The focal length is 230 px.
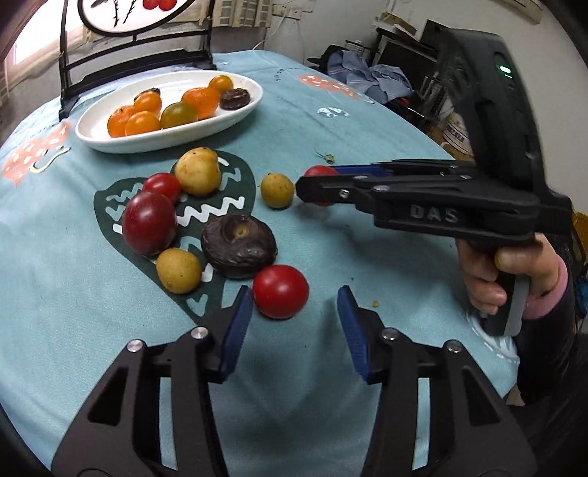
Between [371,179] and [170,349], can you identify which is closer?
[170,349]

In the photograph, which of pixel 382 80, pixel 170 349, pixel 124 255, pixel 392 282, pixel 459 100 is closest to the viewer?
pixel 170 349

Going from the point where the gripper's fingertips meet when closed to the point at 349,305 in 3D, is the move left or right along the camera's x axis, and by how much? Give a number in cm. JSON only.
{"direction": "right", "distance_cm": 2.6}

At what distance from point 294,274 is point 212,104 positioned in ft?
0.71

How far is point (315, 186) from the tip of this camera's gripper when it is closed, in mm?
66

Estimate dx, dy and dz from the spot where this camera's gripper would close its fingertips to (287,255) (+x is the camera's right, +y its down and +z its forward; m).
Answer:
(-0.004, -0.019, 0.023)

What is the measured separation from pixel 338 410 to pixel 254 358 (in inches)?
2.22

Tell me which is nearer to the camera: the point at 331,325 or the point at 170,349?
the point at 170,349

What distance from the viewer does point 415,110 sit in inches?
33.76

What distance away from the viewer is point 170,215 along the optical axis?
125 millimetres

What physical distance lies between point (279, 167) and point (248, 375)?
0.17 metres

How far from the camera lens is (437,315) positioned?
140mm

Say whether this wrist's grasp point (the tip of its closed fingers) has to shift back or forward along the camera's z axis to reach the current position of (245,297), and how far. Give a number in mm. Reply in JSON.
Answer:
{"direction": "back", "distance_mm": 25}

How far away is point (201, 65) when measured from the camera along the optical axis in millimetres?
401

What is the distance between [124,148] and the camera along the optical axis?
0.502ft

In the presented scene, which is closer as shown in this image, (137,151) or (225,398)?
(225,398)

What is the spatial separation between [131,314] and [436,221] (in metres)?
0.17

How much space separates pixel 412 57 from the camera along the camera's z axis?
36.82 inches

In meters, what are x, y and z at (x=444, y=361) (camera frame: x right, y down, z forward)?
(0.052, 0.045, 0.056)

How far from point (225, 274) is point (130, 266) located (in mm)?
69

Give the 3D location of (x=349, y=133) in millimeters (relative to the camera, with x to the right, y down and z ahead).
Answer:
(76, -135, 280)

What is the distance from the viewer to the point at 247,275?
0.13m

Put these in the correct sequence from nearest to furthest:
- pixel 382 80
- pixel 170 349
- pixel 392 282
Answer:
pixel 170 349 < pixel 392 282 < pixel 382 80

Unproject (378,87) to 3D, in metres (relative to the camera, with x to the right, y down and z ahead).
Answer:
(0.409, -0.702, 0.870)

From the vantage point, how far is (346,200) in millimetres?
126

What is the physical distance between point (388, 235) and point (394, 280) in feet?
0.14

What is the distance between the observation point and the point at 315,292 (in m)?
0.14
